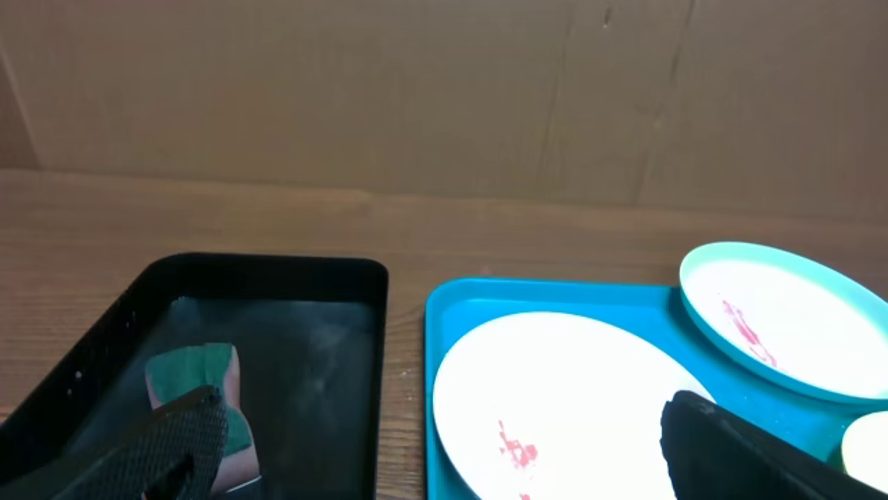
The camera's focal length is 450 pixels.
<question>How far apart sideways are the gripper tips and the white plate near x=557, y=386, and in what direction (cm)?</question>
<answer>7.9 right</answer>
<question>side-to-side offset of the tray near x=806, y=421 from fingertips
In cm, please.</question>
<answer>25.4 right</answer>
<question>How much approach distance remains between the fingertips and the white plate near x=557, y=386 (cm)? Number only.</question>
<answer>17.4</answer>
<question>How deep is the tray near x=806, y=421 relative to the fingertips, in the gripper's pointing direction (cm)? Number only.</question>
<answer>15.9</answer>
